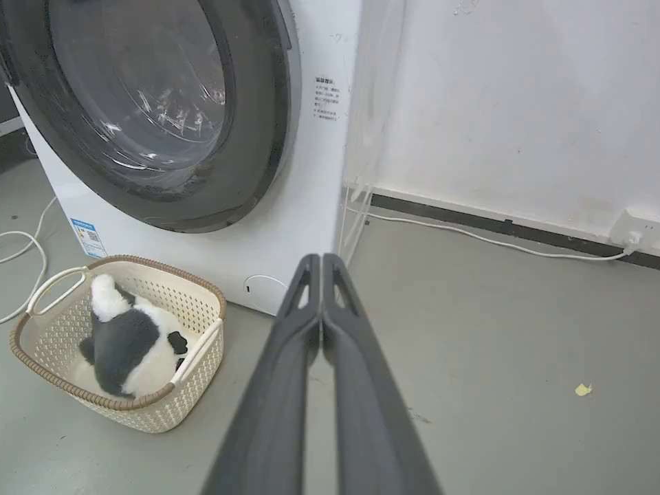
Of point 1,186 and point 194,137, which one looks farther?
point 1,186

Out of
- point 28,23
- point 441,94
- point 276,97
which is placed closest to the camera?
point 276,97

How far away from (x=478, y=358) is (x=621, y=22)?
2.435ft

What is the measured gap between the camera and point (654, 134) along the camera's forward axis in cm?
77.2

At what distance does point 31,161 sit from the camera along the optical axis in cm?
119.3

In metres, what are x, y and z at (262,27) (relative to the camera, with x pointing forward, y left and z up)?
(0.339, 0.069, 0.226)

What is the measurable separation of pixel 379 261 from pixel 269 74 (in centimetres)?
61.7

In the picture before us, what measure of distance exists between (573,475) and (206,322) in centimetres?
67.3

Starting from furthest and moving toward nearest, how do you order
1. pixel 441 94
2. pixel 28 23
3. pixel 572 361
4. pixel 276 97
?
pixel 441 94, pixel 572 361, pixel 28 23, pixel 276 97

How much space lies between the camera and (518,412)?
0.618 meters

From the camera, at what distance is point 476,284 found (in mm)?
862

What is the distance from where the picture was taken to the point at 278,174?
0.435 metres

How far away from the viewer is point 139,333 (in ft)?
1.737

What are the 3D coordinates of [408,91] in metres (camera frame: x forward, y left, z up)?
(0.872, -0.200, 0.401)

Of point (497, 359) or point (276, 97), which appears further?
point (497, 359)

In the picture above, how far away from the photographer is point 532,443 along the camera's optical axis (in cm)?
57.8

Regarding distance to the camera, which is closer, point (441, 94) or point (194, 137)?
point (194, 137)

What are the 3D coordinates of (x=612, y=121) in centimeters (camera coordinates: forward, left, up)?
(78.2, -64.9, 29.1)

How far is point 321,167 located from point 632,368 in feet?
2.526

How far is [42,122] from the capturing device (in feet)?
1.697

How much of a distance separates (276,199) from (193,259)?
262 millimetres

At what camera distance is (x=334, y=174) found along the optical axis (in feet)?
1.486

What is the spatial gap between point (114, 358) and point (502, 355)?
72.1 cm
